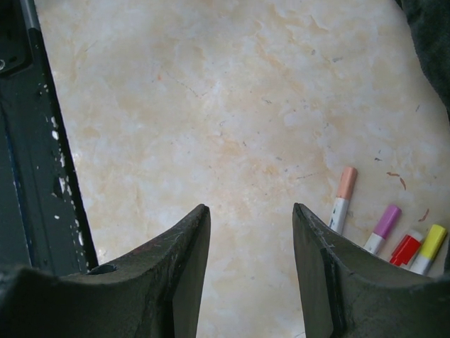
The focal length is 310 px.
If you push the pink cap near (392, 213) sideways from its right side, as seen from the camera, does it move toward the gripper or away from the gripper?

Toward the gripper

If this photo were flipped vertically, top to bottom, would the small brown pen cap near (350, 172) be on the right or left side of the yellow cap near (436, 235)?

Left

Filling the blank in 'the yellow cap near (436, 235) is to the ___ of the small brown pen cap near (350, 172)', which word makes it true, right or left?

Right

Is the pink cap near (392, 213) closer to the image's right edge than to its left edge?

Yes

